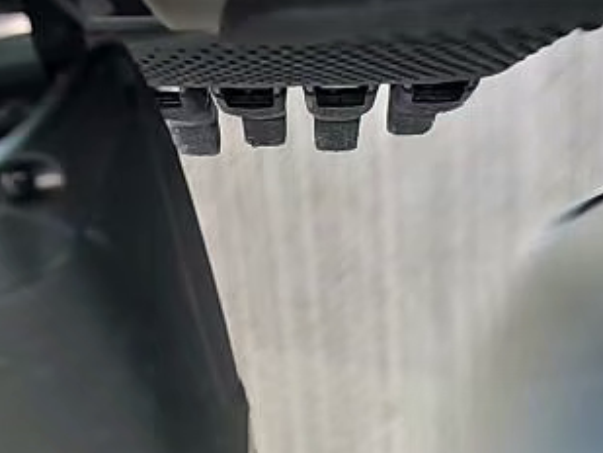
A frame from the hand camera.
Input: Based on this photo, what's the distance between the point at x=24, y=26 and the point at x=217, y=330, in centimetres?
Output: Around 3.7 cm.
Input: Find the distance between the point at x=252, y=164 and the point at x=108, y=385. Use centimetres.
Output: Around 82.1 cm.
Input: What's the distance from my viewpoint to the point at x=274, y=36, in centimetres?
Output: Around 6.3 cm.
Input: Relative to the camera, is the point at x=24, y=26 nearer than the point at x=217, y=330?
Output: Yes.
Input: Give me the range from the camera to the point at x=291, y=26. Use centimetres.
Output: Around 6.0 cm.
